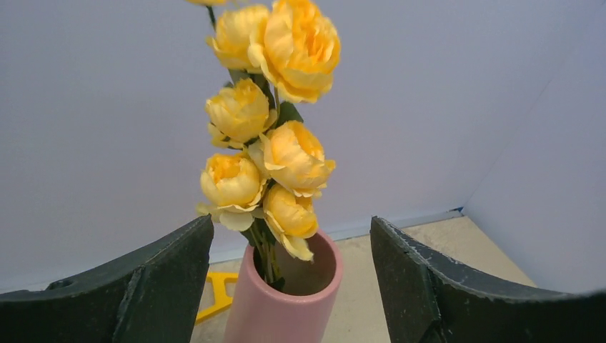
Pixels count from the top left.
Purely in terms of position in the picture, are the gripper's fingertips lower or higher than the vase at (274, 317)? higher
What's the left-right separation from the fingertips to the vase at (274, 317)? left: 1.9 cm
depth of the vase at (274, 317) 24.7 cm
